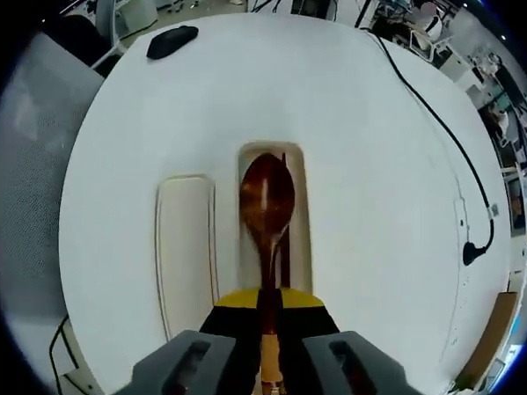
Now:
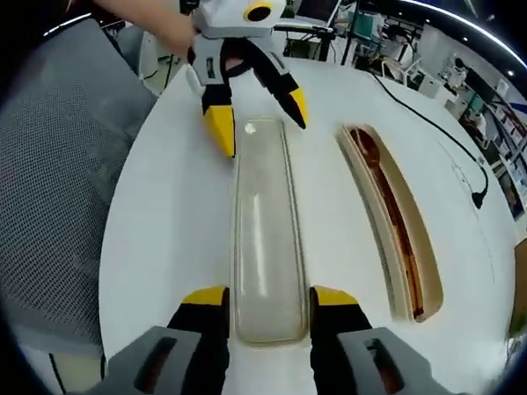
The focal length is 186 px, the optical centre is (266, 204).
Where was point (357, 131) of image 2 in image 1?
[267, 164]
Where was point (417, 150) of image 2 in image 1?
[403, 174]
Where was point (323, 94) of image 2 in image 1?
[272, 70]
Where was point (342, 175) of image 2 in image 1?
[224, 237]
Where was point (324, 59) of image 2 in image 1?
[322, 13]
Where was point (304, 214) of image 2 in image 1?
[166, 284]
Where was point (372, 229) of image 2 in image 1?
hidden
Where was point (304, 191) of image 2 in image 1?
[170, 257]
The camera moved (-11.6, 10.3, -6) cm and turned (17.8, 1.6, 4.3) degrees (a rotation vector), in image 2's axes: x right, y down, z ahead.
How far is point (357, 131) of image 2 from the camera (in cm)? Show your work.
In image 1: (267, 164)
Lens distortion: too large to triangulate
Estimated depth: about 19.7 cm
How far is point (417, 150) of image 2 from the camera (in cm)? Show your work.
In image 1: (403, 174)
Lens distortion: too large to triangulate
Estimated depth: about 23.8 cm
